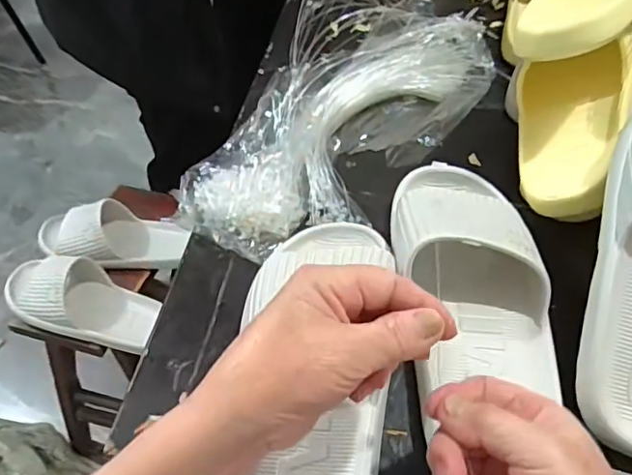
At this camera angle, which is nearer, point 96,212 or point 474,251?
point 474,251

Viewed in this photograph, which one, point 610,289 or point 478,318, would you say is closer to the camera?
point 610,289

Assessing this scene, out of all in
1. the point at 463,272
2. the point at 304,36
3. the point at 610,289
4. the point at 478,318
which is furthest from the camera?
the point at 304,36

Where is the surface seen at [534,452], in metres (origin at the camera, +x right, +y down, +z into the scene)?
(0.099, 0.097, 0.233)

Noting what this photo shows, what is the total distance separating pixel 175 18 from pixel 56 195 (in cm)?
135.1

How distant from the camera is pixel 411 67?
1.935 feet

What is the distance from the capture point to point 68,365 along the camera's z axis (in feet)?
3.33

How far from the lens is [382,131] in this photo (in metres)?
0.56

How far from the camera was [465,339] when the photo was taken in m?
0.37

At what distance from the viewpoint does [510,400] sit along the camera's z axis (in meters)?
0.27

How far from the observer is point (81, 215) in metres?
0.94

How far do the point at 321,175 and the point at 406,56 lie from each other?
181 mm

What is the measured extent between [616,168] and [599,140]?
74 millimetres

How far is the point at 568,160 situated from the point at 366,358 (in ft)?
1.00

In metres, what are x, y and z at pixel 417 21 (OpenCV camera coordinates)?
(0.107, -0.219, 0.592)

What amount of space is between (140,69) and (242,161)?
1.590 ft

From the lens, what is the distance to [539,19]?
429mm

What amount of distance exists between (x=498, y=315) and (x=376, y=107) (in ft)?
0.94

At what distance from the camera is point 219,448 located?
0.22 meters

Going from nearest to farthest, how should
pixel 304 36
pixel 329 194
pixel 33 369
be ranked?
pixel 329 194, pixel 304 36, pixel 33 369

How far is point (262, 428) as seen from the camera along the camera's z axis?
0.23 meters

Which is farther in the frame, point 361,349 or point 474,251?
point 474,251

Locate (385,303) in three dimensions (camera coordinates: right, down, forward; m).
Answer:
(0.034, 0.032, 0.260)
